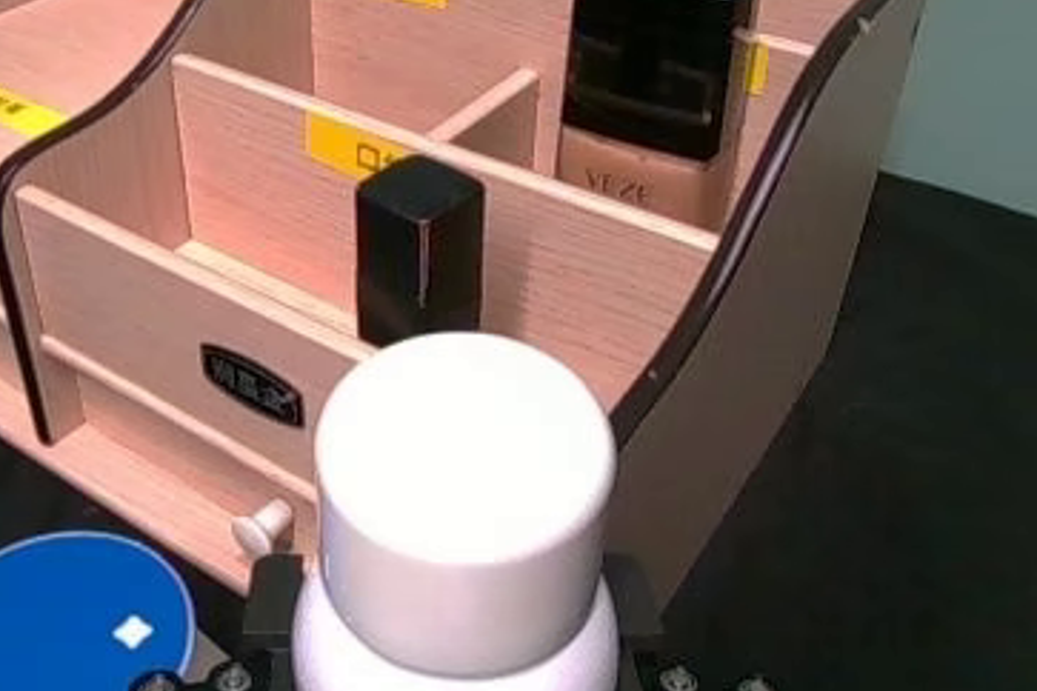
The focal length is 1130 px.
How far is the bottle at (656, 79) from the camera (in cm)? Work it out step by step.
True span ≈ 3.6 cm
Endpoints: (569, 67), (728, 89)
Apparent span = √((728 − 569)² + (89 − 67)²) = 161 px
Distance from the camera = focal length × true span / apparent span = 1130 × 3.6 / 161 = 25.3 cm
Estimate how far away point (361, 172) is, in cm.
28.1
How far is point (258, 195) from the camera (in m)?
0.311
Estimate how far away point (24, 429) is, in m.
0.329
